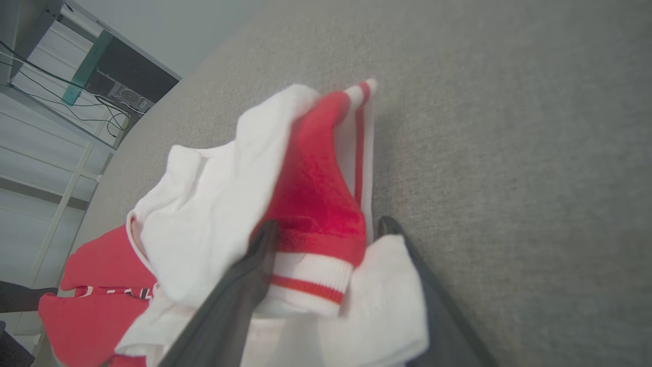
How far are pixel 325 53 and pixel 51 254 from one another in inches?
74.64

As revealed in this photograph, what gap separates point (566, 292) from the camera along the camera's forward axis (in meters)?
0.059

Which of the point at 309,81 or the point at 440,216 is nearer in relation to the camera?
the point at 440,216

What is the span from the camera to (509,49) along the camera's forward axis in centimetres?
9.0

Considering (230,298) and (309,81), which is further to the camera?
(309,81)

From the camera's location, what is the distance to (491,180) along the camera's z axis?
78 millimetres

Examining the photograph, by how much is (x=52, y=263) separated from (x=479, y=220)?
1.970 metres

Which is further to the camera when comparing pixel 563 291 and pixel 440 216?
pixel 440 216

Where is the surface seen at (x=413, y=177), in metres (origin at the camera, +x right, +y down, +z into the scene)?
(0.033, -0.002, 0.093)

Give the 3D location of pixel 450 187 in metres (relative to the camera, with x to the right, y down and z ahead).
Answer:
(0.043, 0.002, 0.084)

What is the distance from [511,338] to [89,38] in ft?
5.418

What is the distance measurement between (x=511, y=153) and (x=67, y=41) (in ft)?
6.689

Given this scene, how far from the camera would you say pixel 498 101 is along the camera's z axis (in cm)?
8.6

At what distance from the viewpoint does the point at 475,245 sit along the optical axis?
74mm

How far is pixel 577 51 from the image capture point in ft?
0.251

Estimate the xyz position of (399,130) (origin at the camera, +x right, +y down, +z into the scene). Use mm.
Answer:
(31, -22, 104)

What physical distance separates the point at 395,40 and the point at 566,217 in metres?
0.107

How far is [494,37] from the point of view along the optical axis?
0.095 metres

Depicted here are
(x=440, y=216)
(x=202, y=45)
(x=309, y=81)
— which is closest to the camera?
(x=440, y=216)

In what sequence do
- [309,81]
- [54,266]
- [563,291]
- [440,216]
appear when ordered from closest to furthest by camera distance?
[563,291], [440,216], [309,81], [54,266]

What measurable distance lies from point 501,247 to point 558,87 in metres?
0.055

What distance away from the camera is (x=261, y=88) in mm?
190

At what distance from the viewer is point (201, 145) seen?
22.1 cm
